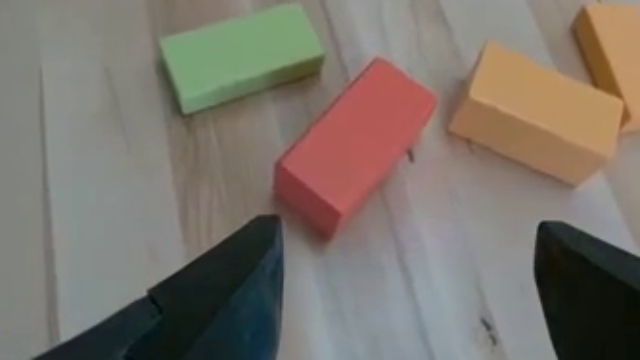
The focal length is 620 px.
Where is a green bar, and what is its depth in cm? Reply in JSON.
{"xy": [238, 56], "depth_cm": 24.6}
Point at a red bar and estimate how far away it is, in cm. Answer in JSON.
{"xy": [357, 142], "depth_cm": 22.1}
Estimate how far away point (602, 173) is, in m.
0.27
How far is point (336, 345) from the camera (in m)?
0.22
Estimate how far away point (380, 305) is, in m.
0.23
